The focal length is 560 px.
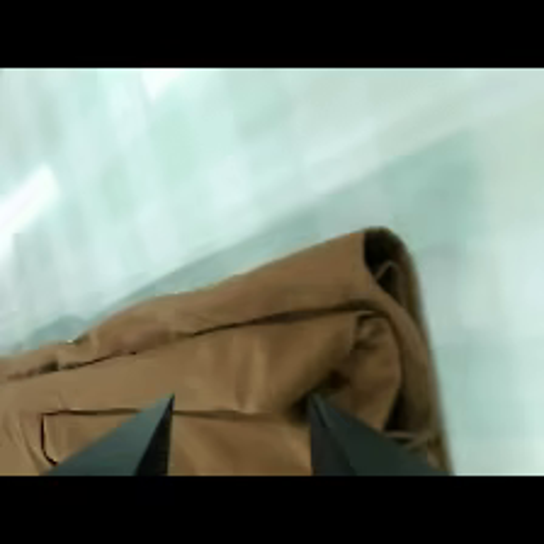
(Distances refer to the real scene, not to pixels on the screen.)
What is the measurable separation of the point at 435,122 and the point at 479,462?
0.138m

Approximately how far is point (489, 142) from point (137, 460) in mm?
160

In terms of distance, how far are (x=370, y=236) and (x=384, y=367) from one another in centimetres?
5.5

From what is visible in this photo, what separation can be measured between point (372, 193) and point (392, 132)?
2.6 cm

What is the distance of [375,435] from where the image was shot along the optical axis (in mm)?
157

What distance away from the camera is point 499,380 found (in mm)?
216

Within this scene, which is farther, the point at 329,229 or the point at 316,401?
the point at 329,229

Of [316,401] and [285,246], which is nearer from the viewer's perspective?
[316,401]

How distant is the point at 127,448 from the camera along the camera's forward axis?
146 mm

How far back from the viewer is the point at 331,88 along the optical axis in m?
0.239

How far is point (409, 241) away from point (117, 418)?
8.15 inches

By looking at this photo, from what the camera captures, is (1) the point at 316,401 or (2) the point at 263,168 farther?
(2) the point at 263,168

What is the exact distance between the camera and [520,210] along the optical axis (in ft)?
0.639

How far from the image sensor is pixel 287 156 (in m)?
0.268

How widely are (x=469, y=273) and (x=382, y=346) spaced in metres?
0.045

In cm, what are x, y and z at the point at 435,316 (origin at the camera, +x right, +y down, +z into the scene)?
(8.2, 0.6, 22.8)

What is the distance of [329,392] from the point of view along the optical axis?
0.794 feet

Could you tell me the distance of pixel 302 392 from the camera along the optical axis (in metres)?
0.242

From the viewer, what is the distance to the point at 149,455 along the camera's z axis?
155 mm

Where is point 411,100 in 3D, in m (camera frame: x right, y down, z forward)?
(0.067, -0.078, 0.214)

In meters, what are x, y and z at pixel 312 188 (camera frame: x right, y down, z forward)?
(0.036, -0.054, 0.261)
